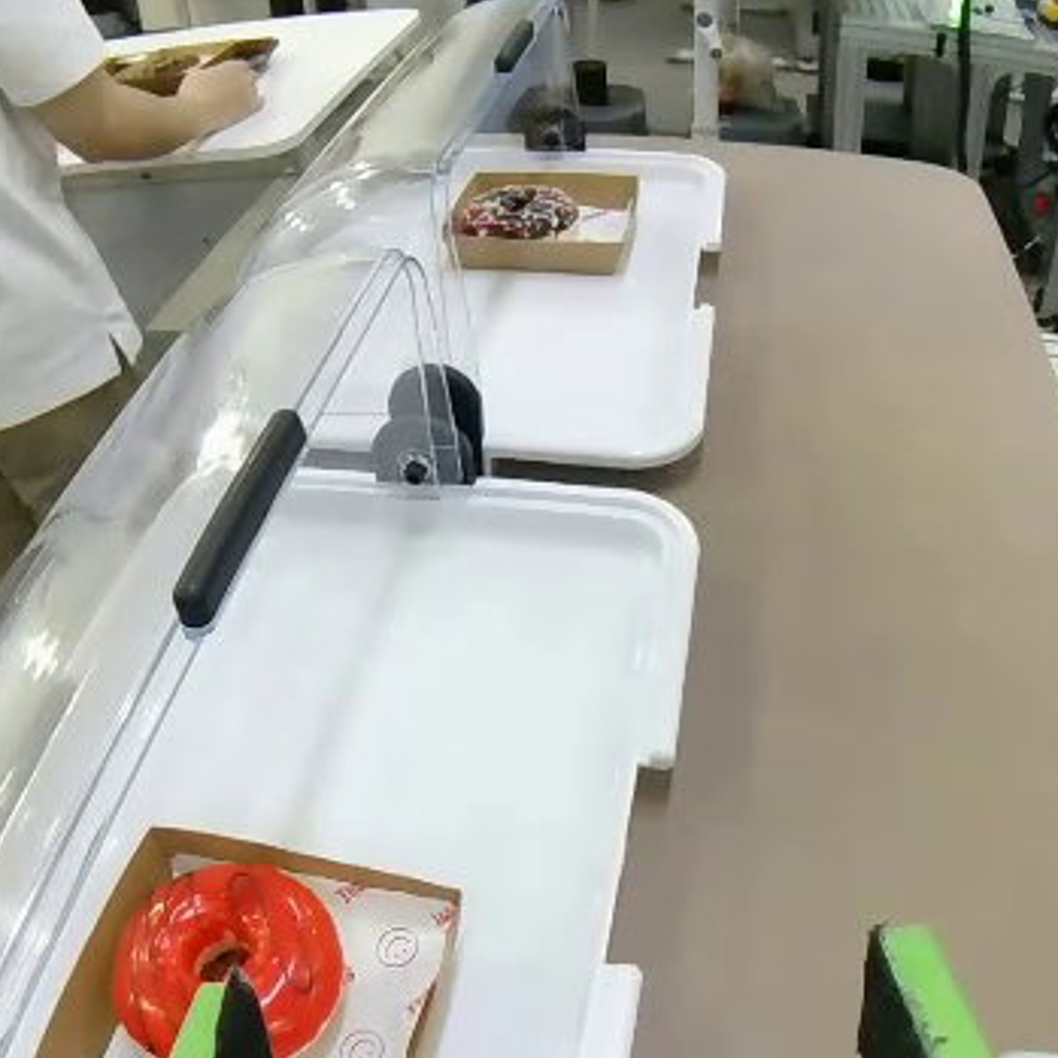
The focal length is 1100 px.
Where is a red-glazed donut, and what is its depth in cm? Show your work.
Position in the image: (247, 917)
Edge pixels: (119, 958), (344, 964)
Apparent size = √((344 − 119)² + (964 − 958)²) = 225 px
Actual size ≈ 8.9 cm
Depth = focal length × actual size ÷ apparent size = 1100 × 8.9 ÷ 225 = 43.5 cm
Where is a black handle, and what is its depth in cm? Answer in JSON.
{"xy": [219, 553], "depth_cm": 34.9}
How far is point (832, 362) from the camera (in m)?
0.764
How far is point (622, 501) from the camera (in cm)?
59.0
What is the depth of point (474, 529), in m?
0.602
